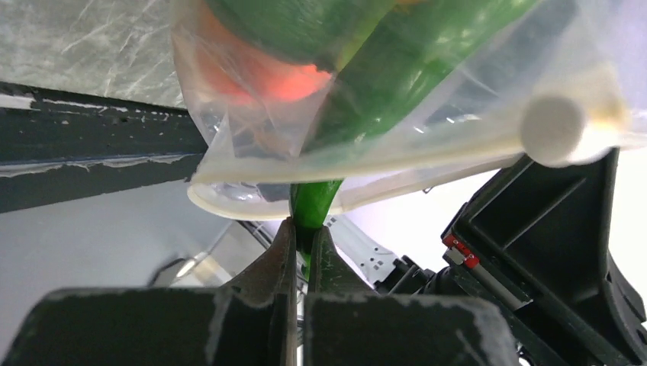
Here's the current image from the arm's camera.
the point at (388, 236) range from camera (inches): 33
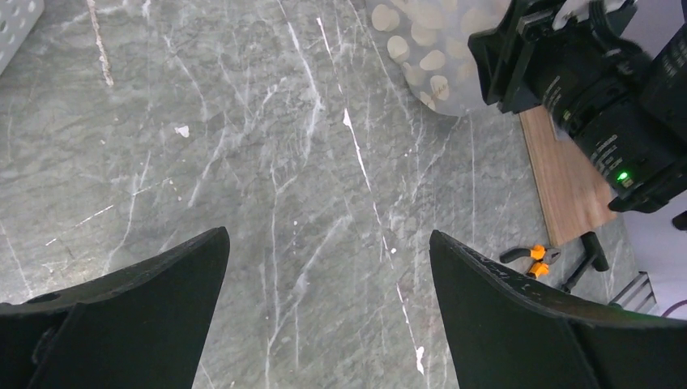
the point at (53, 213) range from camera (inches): 10
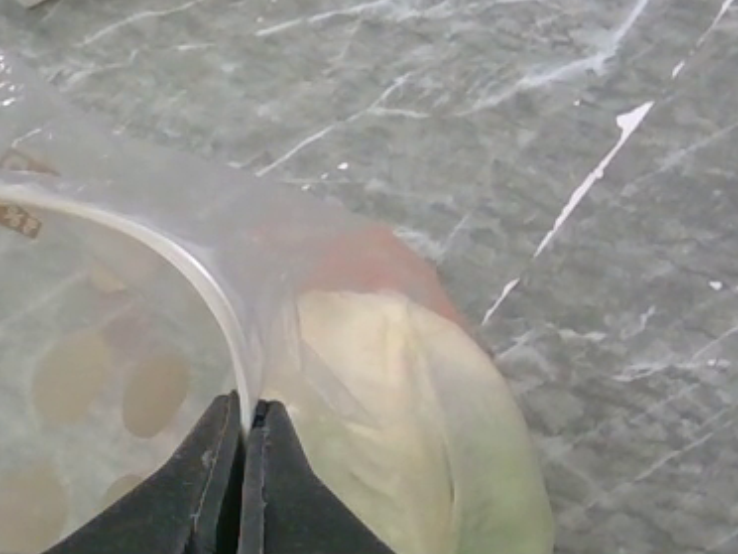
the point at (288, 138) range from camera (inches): 17
